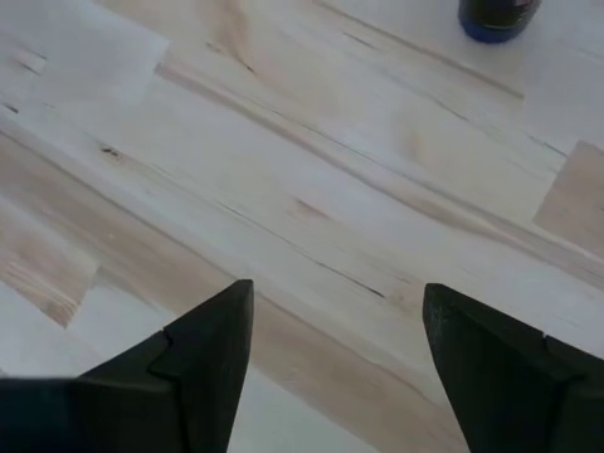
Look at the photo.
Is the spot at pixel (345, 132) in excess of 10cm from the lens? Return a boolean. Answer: True
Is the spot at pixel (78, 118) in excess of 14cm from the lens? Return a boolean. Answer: True
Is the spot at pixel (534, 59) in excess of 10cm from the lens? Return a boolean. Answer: True
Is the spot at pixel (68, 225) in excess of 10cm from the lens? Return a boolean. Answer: True
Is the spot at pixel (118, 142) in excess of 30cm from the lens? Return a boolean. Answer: False
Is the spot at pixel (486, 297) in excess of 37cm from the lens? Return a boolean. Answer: False
